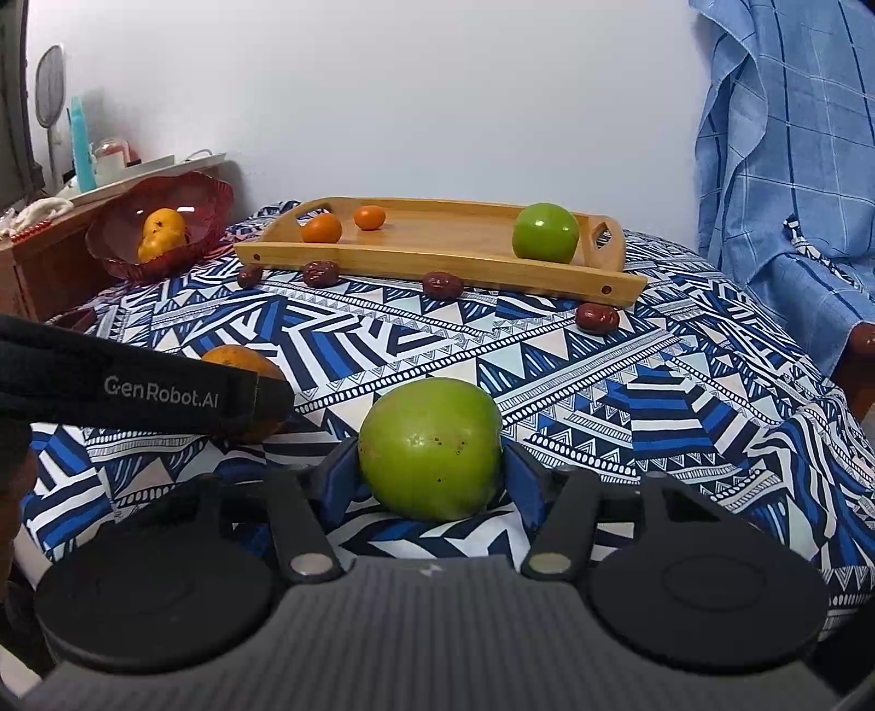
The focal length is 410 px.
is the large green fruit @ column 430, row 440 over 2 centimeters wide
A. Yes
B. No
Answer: A.
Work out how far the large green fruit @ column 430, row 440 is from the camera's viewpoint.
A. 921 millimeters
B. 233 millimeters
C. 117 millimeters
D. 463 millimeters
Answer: C.
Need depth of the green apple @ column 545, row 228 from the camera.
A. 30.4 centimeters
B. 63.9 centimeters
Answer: A.
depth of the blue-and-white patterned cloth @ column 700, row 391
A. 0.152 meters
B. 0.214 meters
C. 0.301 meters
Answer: B.
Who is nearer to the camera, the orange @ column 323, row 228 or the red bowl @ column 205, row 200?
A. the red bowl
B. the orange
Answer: B.
